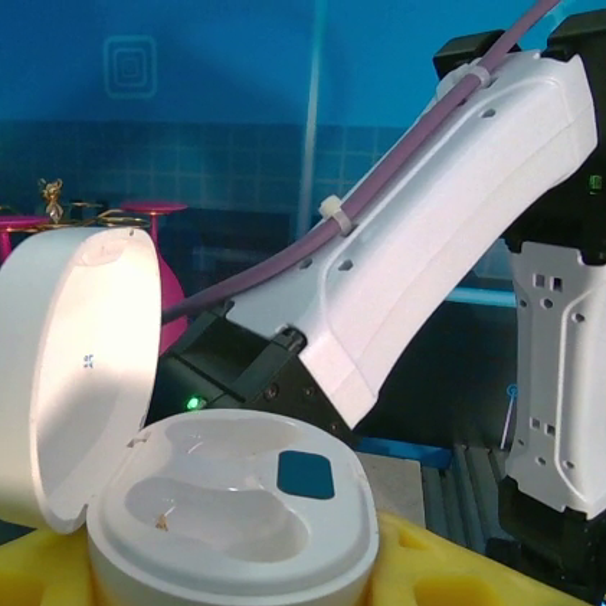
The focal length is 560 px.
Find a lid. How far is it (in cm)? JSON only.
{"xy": [66, 341], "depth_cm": 9.3}
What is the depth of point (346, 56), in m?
0.665
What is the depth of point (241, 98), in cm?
71.1
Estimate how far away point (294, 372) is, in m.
0.196
